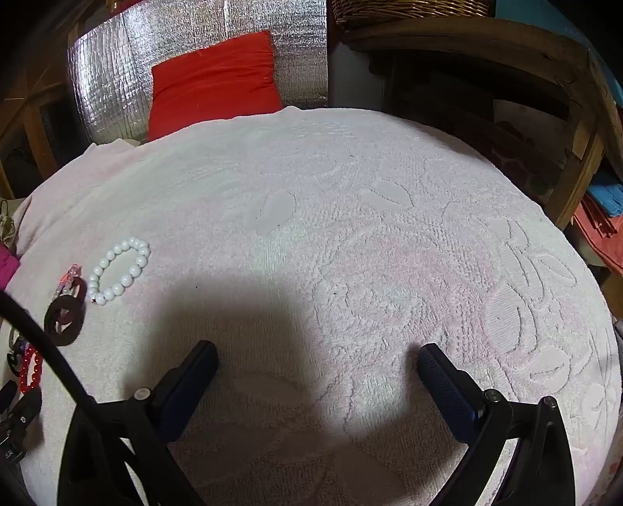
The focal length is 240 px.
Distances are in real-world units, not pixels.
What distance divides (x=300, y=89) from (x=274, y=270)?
0.825 metres

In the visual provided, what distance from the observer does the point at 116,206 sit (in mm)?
216

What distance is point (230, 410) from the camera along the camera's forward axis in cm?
9.1

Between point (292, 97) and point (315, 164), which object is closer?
point (315, 164)

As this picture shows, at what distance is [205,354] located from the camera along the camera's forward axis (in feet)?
0.309

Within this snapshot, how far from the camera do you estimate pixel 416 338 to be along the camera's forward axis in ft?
0.369

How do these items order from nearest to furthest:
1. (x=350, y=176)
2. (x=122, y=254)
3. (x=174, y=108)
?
(x=122, y=254), (x=350, y=176), (x=174, y=108)

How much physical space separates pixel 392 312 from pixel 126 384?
0.509 ft

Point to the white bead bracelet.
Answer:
(119, 270)

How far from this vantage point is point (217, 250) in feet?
0.506

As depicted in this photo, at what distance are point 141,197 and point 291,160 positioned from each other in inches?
7.24

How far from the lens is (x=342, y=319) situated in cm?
12.2

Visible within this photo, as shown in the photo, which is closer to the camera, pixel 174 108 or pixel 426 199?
pixel 426 199

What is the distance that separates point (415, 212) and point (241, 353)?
16.2 centimetres

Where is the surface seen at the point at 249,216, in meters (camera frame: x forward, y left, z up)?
(0.176, 0.051, 0.045)

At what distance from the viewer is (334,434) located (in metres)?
0.085

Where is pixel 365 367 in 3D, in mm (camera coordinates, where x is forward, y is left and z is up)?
(105, -24, -44)

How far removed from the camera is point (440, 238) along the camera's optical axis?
0.158 m
